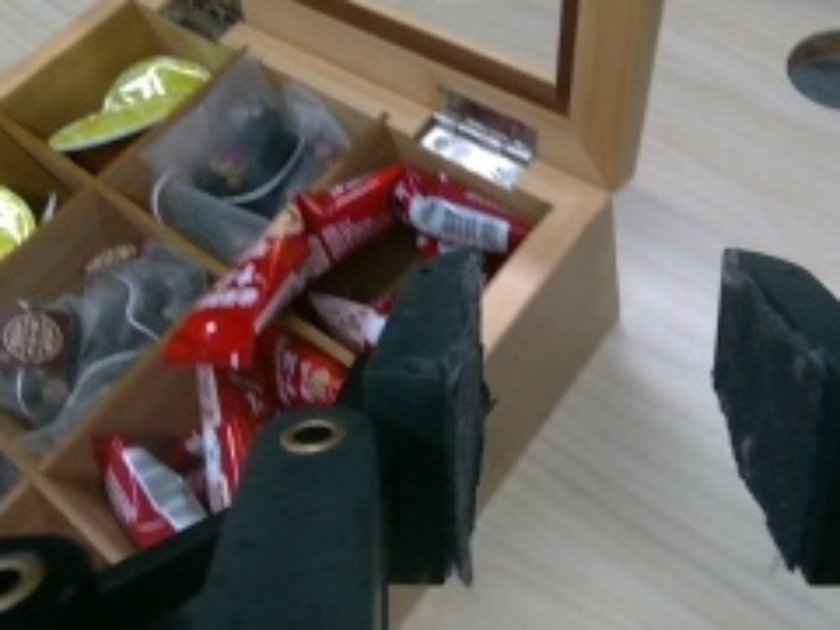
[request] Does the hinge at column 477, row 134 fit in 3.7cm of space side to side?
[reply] Yep
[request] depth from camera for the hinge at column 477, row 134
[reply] Approximately 23.7cm
